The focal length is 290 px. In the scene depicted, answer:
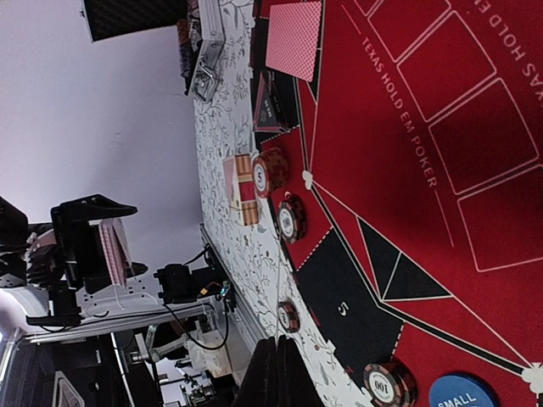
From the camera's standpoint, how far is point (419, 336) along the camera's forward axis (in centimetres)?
14.3

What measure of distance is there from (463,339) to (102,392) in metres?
5.87

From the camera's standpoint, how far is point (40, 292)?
1.312ft

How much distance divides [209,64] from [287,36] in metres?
0.25

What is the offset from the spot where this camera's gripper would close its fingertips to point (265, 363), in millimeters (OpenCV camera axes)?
(-3, -7, -20)

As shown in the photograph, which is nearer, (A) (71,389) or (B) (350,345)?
(B) (350,345)

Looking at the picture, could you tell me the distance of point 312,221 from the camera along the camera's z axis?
240mm

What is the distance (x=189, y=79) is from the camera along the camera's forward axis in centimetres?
53.0

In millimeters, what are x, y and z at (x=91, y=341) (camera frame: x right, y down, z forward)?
(-677, 519, 846)

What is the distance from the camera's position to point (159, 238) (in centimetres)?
80.7

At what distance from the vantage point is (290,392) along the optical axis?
6.0 cm

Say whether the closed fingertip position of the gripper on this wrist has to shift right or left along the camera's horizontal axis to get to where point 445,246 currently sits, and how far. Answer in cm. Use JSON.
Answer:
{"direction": "right", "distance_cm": 8.3}

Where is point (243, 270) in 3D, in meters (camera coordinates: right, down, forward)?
(-0.051, 0.115, 0.480)

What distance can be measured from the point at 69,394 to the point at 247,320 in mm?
4325

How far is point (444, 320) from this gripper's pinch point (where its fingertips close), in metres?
0.10

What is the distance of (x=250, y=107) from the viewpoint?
0.33m

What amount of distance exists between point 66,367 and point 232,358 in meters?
0.67

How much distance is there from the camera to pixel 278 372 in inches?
2.80

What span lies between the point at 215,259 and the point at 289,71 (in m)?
0.53

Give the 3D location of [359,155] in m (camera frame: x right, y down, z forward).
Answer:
(0.054, -0.029, 0.173)

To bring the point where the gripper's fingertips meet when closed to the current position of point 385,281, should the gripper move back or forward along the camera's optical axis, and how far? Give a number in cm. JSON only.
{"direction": "forward", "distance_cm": 7.5}

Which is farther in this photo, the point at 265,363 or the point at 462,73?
the point at 462,73

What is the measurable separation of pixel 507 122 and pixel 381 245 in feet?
0.34

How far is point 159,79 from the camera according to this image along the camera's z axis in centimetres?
66.0

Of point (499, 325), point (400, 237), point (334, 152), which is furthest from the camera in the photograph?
point (334, 152)

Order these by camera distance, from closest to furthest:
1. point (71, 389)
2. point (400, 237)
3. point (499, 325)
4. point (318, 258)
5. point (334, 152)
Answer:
point (499, 325), point (400, 237), point (334, 152), point (318, 258), point (71, 389)

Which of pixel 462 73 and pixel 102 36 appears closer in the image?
pixel 462 73
